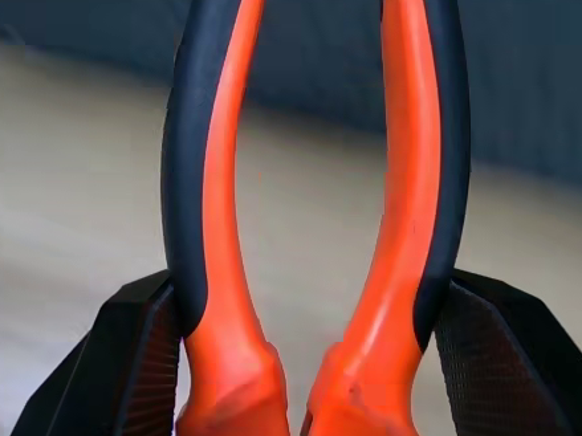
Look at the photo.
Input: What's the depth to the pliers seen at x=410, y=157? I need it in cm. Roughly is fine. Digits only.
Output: 9
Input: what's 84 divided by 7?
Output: 84 divided by 7 is 12.
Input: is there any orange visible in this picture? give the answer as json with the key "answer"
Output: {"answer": "yes"}
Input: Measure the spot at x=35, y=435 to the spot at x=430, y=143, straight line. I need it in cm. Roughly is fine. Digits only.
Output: 7
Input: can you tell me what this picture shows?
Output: a close-up of the orange and dark-coloured handles of a pliers-like tool between two black gripper fingers, with a blurry pale surface and a dark area behind.
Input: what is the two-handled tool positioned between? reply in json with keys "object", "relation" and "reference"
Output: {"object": "two-handled tool", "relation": "between", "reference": "two black gripper fingers"}
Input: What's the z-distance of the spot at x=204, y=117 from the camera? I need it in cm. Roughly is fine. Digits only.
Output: 9
